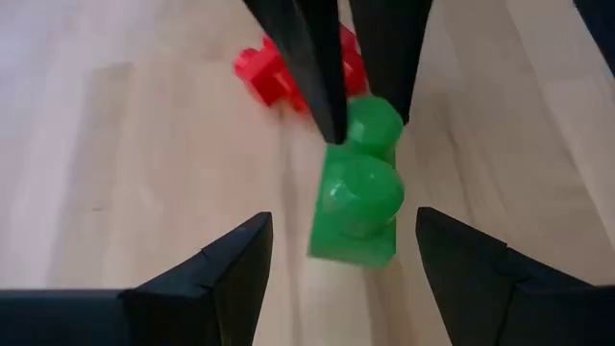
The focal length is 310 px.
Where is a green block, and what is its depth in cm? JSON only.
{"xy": [359, 201], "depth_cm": 10.0}
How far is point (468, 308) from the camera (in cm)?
7.6
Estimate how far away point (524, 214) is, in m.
0.189
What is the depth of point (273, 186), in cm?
22.6
